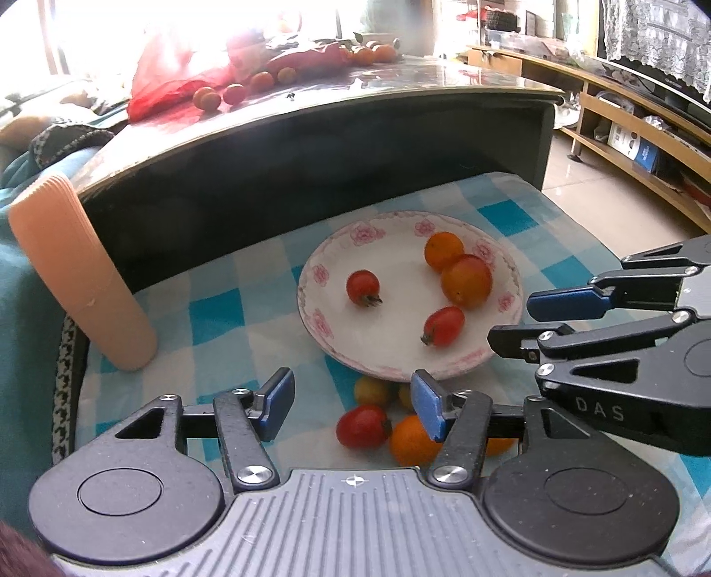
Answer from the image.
(1) Can you see whether the peach ribbed tube seen at (85, 275) or point (591, 102) is farther from the camera? Reply in plain English.
Solution: Point (591, 102) is further away.
(2) Report the depth value at the white plate seen at (400, 320). [inches] Reply in plain English.
Solution: The white plate seen at (400, 320) sits about 10.5 inches away.
(3) Under 31 inches from the camera, point (363, 164)?
Solution: yes
(4) How far apart are the oblong red tomato seen at (445, 326) and point (116, 446) in real space, point to point, in inches? Reply in plain English.
Solution: Just about 8.4 inches.
(5) Between the dark table seen at (311, 178) and the round red tomato seen at (362, 286), what's closest to the camera? Reply in plain English.
Solution: Pretty sure it's the round red tomato.
(6) Depth of the orange fruit seen at (411, 440) from the viewer, in inches? Reply in plain English.
Solution: I'd estimate 7.2 inches.
(7) If I'm looking through this camera, how far away is the red bag seen at (178, 80), in inches? Reply in plain English.
Solution: I'd estimate 19.7 inches.
(8) I want to know how far the oblong red tomato seen at (445, 326) is from the camera. [inches] Reply in plain English.
Solution: It's about 9.1 inches away.
